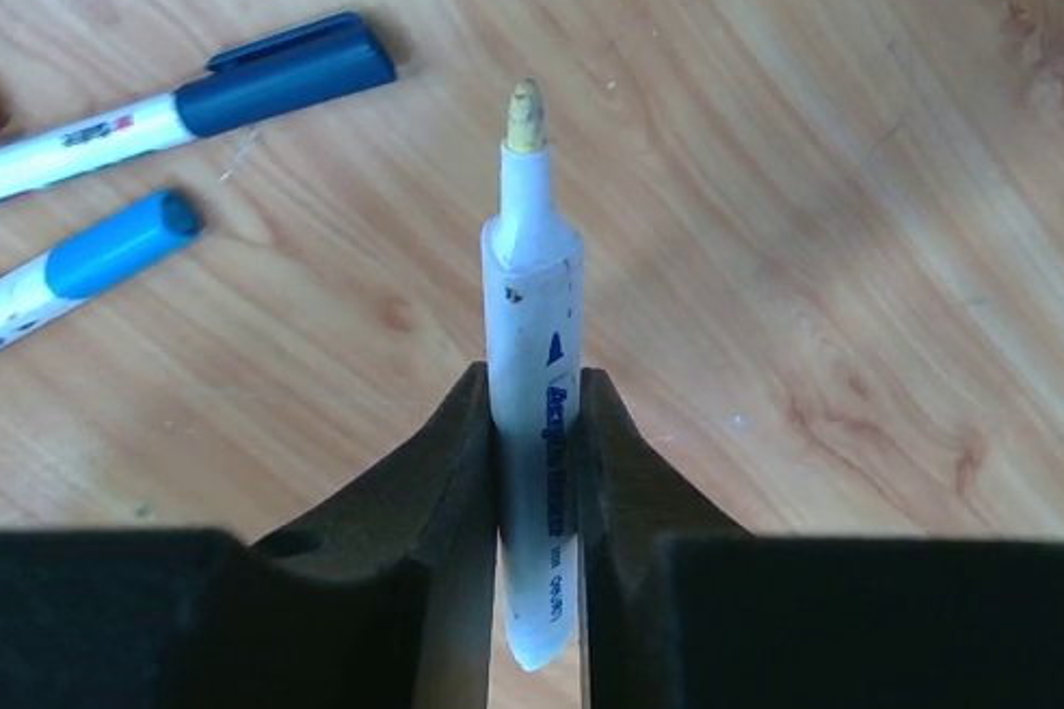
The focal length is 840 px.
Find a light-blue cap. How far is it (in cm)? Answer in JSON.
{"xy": [135, 238], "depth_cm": 16.9}
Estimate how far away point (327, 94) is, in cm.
15.9
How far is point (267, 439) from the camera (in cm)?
20.2
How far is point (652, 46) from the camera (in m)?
0.164
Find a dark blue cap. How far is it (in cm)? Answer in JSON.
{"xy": [331, 57], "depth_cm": 15.5}
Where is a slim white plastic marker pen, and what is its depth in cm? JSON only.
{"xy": [533, 249], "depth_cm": 10.4}
